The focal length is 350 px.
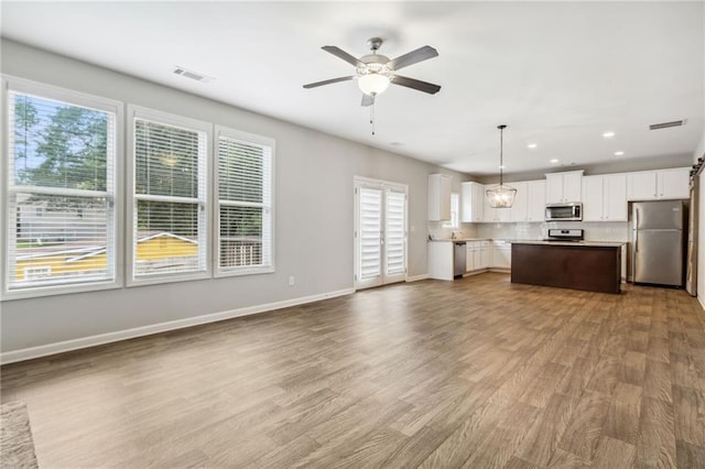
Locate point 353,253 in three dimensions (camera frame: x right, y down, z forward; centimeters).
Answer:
(1, 35, 639)

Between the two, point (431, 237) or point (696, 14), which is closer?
point (696, 14)

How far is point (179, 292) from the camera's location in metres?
4.14

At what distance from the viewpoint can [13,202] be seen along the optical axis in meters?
3.09

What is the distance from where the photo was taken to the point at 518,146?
669cm

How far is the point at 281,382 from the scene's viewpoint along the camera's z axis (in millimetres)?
2691

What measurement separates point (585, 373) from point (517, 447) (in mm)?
1396

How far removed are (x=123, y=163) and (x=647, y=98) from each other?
602 cm

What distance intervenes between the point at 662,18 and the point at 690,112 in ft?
9.81

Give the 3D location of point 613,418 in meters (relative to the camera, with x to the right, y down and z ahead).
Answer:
(1.63, 1.15, 2.19)

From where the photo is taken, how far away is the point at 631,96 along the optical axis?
13.5 ft

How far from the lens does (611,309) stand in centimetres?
513

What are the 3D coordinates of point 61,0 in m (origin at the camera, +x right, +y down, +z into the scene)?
(-2.11, -1.69, 2.53)

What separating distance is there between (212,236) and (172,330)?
1.20 meters

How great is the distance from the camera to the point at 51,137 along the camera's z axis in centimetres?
328

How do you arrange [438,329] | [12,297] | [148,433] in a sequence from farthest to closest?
[438,329] > [12,297] > [148,433]

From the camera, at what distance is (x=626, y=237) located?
8156 mm

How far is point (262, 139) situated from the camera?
4.97 meters

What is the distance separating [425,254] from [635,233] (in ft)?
14.3

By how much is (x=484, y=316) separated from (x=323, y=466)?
355cm

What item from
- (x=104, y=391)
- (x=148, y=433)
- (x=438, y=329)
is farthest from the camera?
(x=438, y=329)

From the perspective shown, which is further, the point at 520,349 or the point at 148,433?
the point at 520,349

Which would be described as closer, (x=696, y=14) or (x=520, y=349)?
(x=696, y=14)
